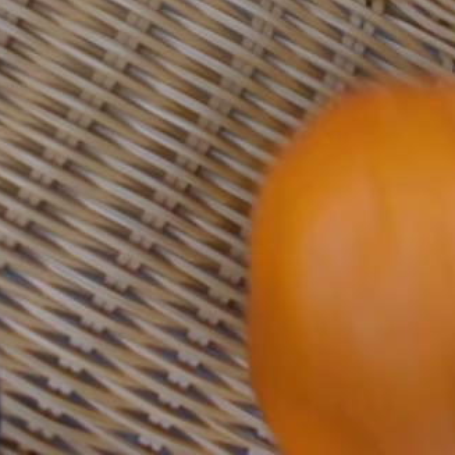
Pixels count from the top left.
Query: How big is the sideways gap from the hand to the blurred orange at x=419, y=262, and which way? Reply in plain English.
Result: Measured left/right from the fingertips, the blurred orange at x=419, y=262 sits 0.023 meters to the right.
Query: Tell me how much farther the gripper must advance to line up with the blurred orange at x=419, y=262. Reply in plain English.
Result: Ignoring sideways offset, the blurred orange at x=419, y=262 is ahead of the fingertips along the gripper's axis by 0.017 meters.
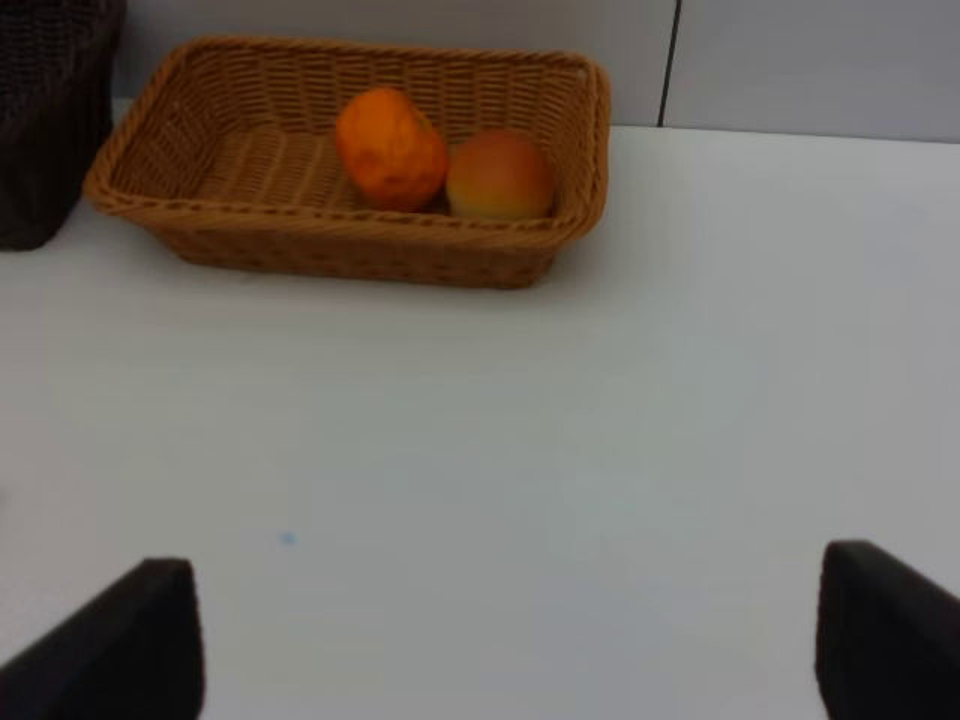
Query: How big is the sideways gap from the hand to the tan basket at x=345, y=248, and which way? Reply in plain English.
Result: Measured left/right from the fingertips, the tan basket sits 0.073 meters to the left.
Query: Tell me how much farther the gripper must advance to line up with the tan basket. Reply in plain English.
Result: Ignoring sideways offset, the tan basket is ahead of the fingertips along the gripper's axis by 0.369 meters.
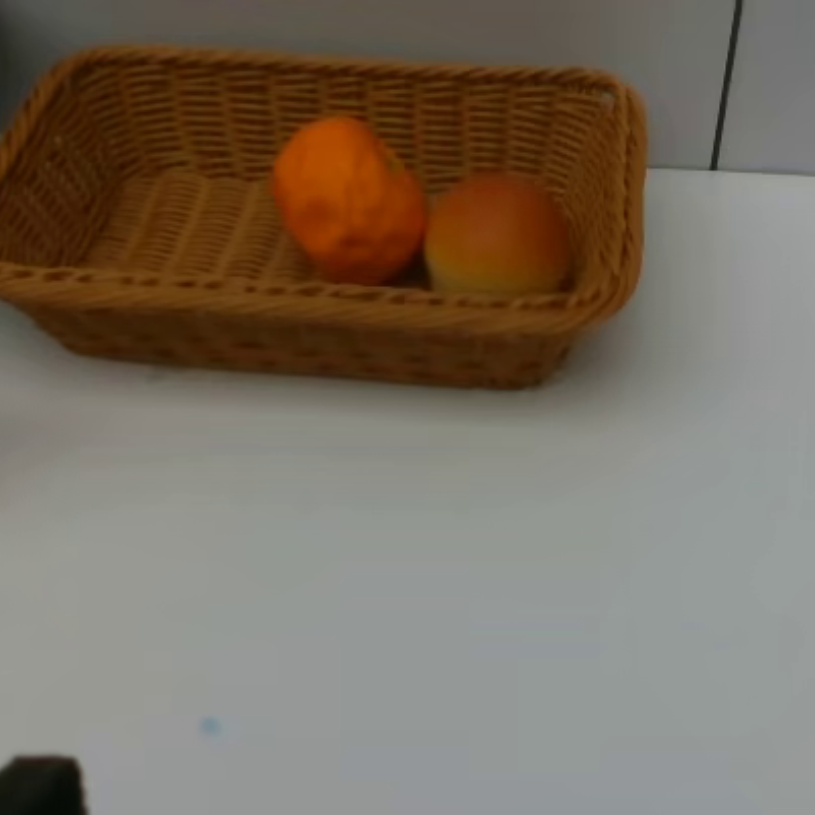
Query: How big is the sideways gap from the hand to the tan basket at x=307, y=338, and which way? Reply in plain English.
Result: Measured left/right from the fingertips, the tan basket sits 0.070 meters to the left.
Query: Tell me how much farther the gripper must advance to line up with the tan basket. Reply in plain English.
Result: Ignoring sideways offset, the tan basket is ahead of the fingertips along the gripper's axis by 0.403 meters.
